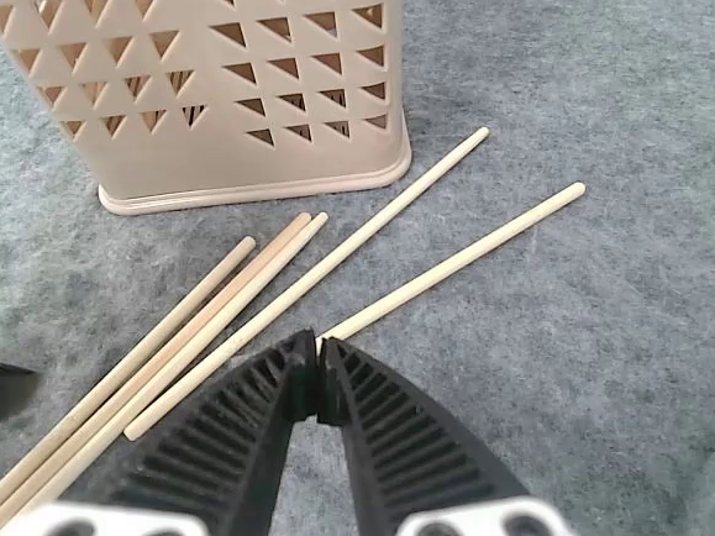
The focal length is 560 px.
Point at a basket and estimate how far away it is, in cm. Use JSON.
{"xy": [211, 73], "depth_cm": 20.3}
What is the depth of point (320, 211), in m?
0.233
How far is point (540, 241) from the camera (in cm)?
21.5
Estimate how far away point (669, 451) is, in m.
0.169
